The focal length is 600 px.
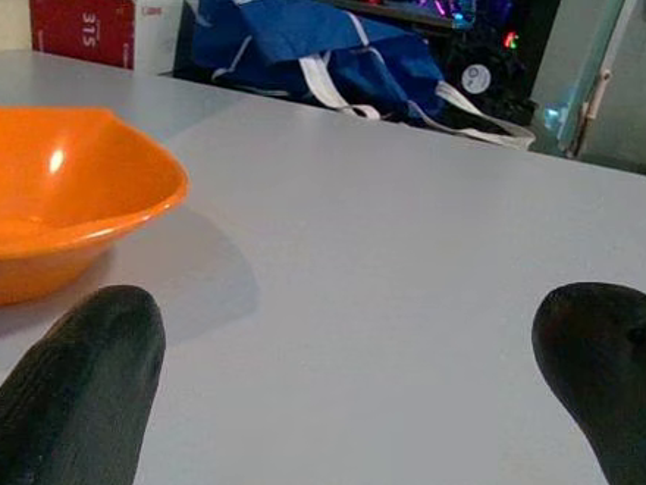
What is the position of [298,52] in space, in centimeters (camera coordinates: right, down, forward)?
(-3.4, -26.2, 82.8)

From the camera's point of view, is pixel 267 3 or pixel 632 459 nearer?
pixel 632 459

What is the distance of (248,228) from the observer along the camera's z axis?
37.4 cm

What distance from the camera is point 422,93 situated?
2.933 feet

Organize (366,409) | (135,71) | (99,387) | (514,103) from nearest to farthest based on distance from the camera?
(99,387) < (366,409) < (135,71) < (514,103)

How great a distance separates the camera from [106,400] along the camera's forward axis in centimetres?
7.3

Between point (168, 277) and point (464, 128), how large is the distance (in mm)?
643

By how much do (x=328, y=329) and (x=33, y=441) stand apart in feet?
0.742

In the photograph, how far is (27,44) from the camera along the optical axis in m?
0.798

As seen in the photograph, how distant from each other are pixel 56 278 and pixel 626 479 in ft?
0.763

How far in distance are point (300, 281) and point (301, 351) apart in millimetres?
67

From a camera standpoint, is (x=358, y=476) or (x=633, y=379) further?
(x=358, y=476)

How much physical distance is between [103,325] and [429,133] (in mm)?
694

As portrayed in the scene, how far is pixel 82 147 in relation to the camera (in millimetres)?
334

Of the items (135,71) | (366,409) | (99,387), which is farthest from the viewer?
(135,71)

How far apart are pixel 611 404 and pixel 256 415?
15.5cm

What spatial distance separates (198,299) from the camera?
0.288 m

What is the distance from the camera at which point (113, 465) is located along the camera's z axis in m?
0.075

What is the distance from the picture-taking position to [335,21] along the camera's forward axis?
0.852 metres

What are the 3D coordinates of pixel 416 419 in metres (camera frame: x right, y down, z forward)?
(0.036, 0.069, 0.230)

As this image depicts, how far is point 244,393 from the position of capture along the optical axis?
0.229m

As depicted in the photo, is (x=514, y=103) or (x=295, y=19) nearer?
(x=295, y=19)

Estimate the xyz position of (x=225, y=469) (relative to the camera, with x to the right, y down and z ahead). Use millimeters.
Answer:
(-32, 75, 192)
